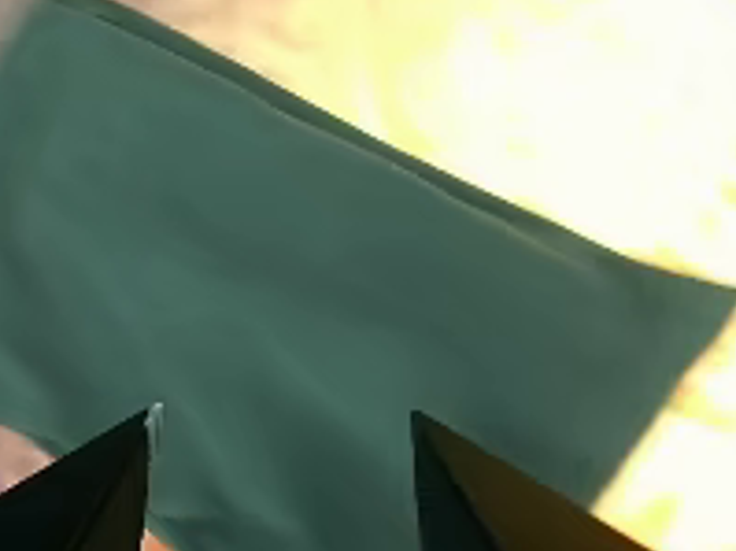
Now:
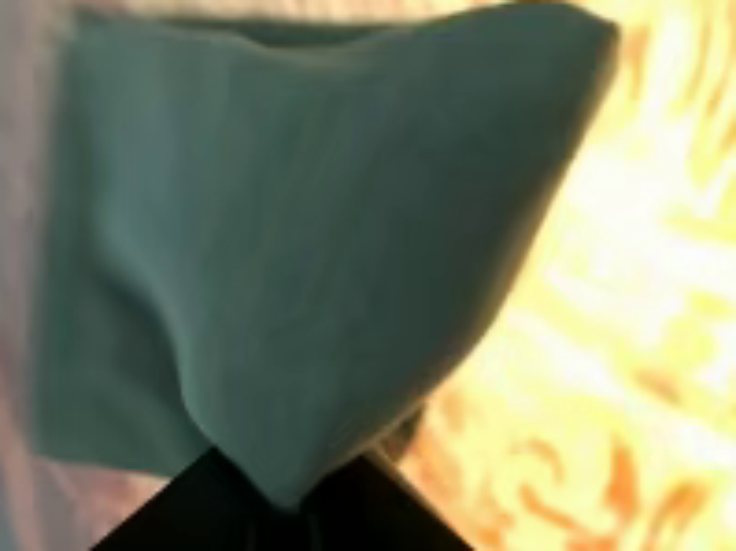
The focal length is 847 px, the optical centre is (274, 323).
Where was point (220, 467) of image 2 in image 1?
on the gripper
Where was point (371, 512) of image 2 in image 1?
on the gripper
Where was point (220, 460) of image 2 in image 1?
on the gripper
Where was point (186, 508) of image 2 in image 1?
on the gripper
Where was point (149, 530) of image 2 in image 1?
on the gripper
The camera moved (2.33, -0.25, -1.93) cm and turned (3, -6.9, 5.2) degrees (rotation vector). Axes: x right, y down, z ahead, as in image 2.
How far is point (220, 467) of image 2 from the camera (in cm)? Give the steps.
Same point in image 1: it moves with the camera, so can't triangulate
Depth ≈ 16.1 cm
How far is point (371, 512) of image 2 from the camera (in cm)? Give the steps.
Same point in image 1: it moves with the camera, so can't triangulate
Depth ≈ 14.3 cm
